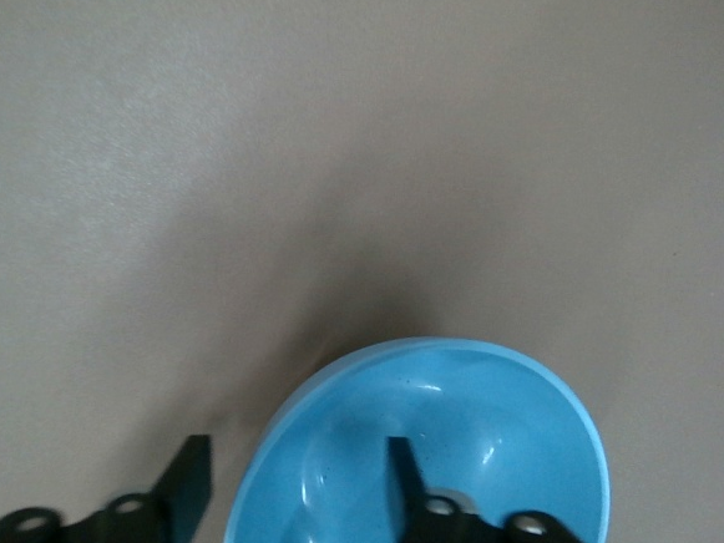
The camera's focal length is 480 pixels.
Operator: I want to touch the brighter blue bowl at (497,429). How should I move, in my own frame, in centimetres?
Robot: right by 7.3 / up by 0.5 / forward by 1.5
